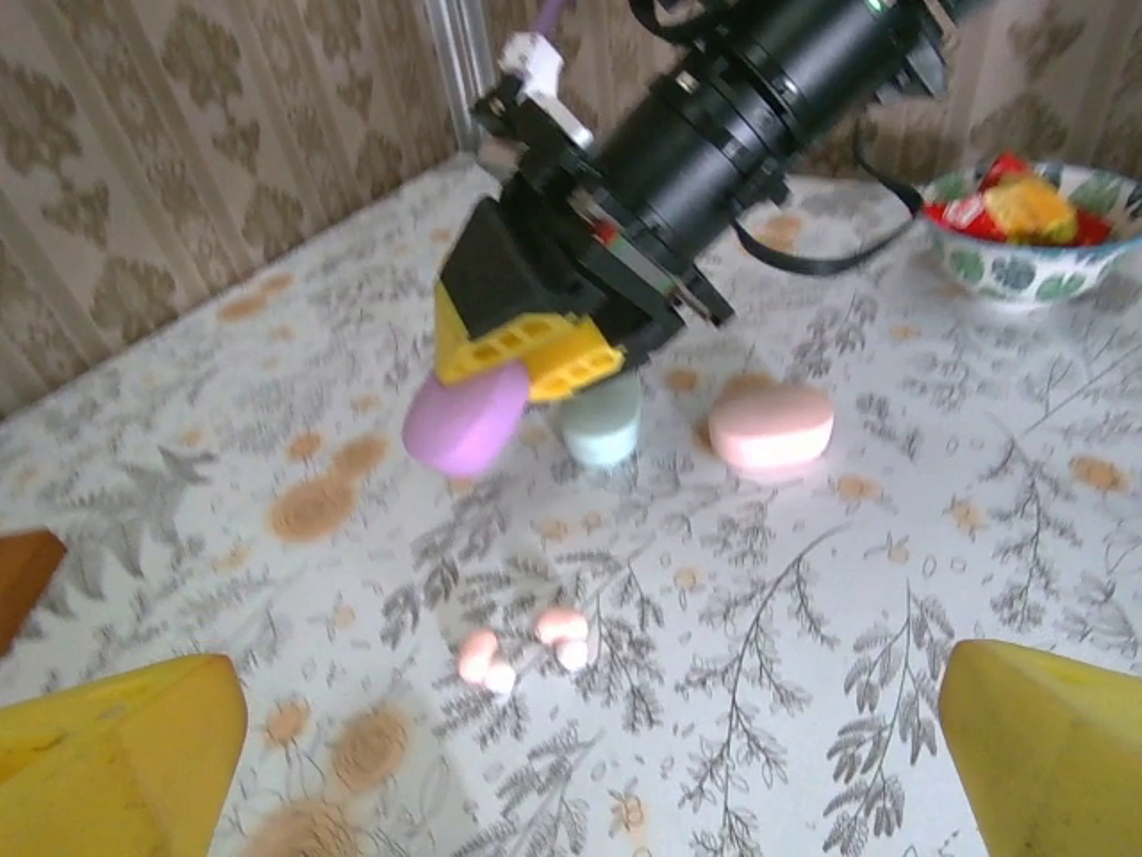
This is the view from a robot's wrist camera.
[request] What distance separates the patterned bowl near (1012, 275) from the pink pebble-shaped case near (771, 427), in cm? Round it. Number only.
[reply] 18
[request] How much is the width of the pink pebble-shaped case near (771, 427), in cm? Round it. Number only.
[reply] 4
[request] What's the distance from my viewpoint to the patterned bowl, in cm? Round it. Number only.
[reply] 38
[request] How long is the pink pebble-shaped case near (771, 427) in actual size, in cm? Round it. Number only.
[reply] 6
